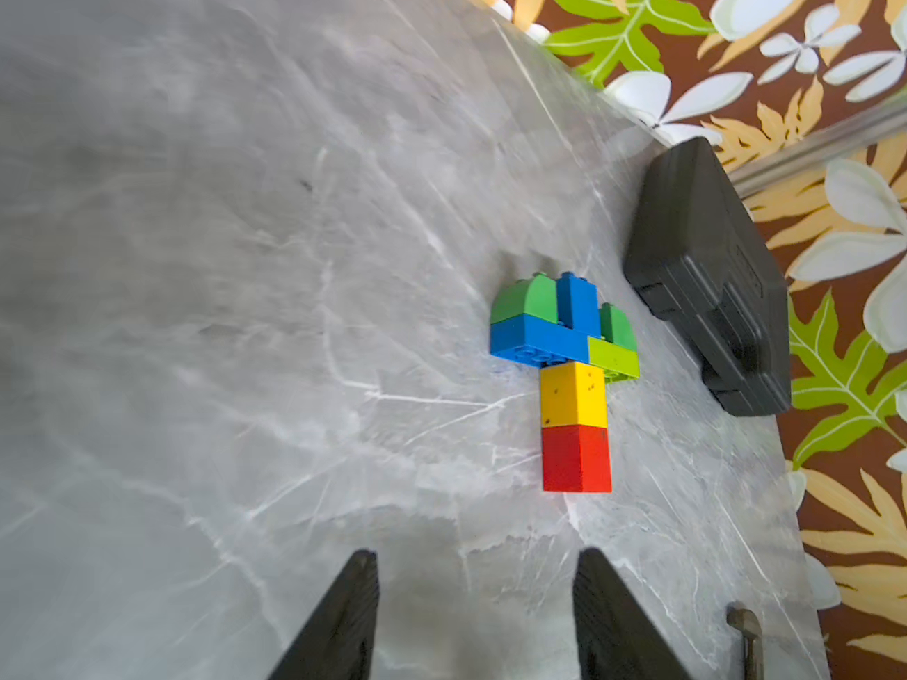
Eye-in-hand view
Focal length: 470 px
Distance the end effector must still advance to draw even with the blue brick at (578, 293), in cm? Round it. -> 24
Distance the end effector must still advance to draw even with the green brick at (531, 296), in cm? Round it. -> 21
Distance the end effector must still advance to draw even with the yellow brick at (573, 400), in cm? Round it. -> 19
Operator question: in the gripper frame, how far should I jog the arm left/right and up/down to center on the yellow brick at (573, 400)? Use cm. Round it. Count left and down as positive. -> [-6, 10]
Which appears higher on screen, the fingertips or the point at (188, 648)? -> the fingertips
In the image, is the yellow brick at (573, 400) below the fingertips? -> no
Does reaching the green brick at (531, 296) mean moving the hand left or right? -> right
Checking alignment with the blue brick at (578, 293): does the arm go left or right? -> right
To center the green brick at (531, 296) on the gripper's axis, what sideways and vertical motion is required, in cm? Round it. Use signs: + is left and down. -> [-4, 4]
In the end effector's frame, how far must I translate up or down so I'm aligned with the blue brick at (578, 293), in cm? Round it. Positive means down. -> 5
